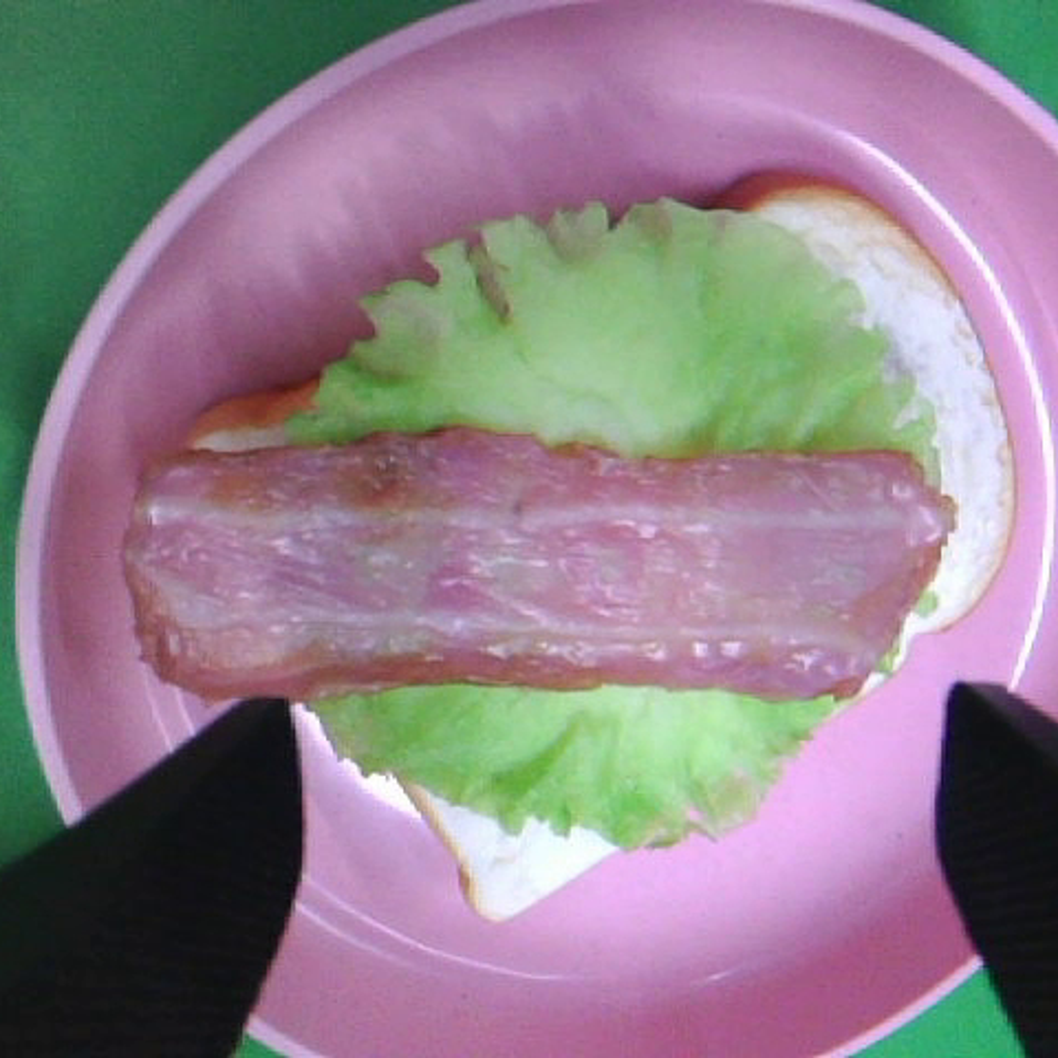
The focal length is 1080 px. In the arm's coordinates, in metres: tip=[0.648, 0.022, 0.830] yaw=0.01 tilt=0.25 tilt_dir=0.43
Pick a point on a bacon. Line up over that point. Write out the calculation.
Bacon: pixel (450, 556)
Going straight down, the gripper lands at: (522, 571)
Error right in the image: about -0.012 m
Error up in the image: about 0.003 m
Image right, in the arm's axes = (cos(yaw), sin(yaw)) = (cos(0.01), sin(0.01)) = (1.000, 0.010)
Image up, in the arm's axes = (-sin(yaw), cos(yaw)) = (-0.010, 1.000)
Move = error right * image right + error up * image up = -0.012 * (1.000, 0.010) + 0.003 * (-0.010, 1.000) = (-0.012, 0.003) m
New position = tip + move = (0.648, 0.022) + (-0.012, 0.003) = (0.636, 0.025) m
Length of the move = sqrt((-0.012)^2 + 0.003^2) = 0.012 m
Already lined up (within 0.02 m)? 0.012 < 0.02, so yes
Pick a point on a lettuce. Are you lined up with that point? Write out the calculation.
Lettuce: pixel (679, 329)
Going straight down, the gripper lands at: (522, 571)
Error right in the image: about 0.027 m
Error up in the image: about 0.039 m
Image right, in the arm's axes = (cos(yaw), sin(yaw)) = (cos(0.01), sin(0.01)) = (1.000, 0.010)
Image up, in the arm's axes = (-sin(yaw), cos(yaw)) = (-0.010, 1.000)
Move = error right * image right + error up * image up = 0.027 * (1.000, 0.010) + 0.039 * (-0.010, 1.000) = (0.027, 0.039) m
New position = tip + move = (0.648, 0.022) + (0.027, 0.039) = (0.675, 0.061) m
Length of the move = sqrt(0.027^2 + 0.039^2) = 0.047 m
Lined up (within 0.02 m)? 0.047 >= 0.02, so no
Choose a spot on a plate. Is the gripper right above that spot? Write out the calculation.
Plate: pixel (799, 935)
Going straight down, the gripper lands at: (522, 571)
Error right in the image: about 0.062 m
Error up in the image: about -0.092 m
Image right, in the arm's axes = (cos(yaw), sin(yaw)) = (cos(0.01), sin(0.01)) = (1.000, 0.010)
Image up, in the arm's axes = (-sin(yaw), cos(yaw)) = (-0.010, 1.000)
Move = error right * image right + error up * image up = 0.062 * (1.000, 0.010) + (-0.092) * (-0.010, 1.000) = (0.063, -0.091) m
New position = tip + move = (0.648, 0.022) + (0.063, -0.091) = (0.711, -0.069) m
Length of the move = sqrt(0.063^2 + (-0.091)^2) = 0.111 m
Lined up (within 0.02 m)? 0.111 >= 0.02, so no
